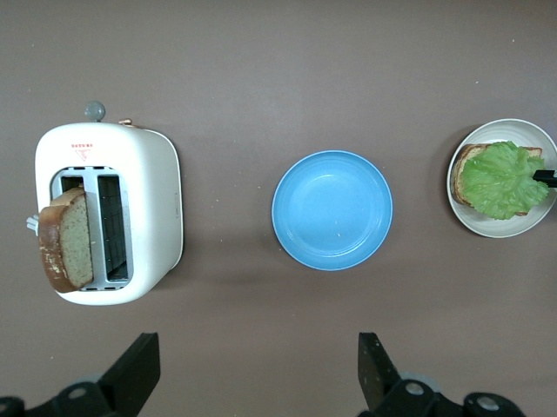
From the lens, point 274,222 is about 0.55 m away.
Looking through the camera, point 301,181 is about 0.55 m away.
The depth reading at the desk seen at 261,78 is 0.54 m.
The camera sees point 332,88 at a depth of 0.55 m.
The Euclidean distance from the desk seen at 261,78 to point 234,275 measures 0.33 m.
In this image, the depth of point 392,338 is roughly 0.61 m.
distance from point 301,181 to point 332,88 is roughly 0.16 m
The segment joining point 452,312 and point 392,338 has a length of 0.12 m.
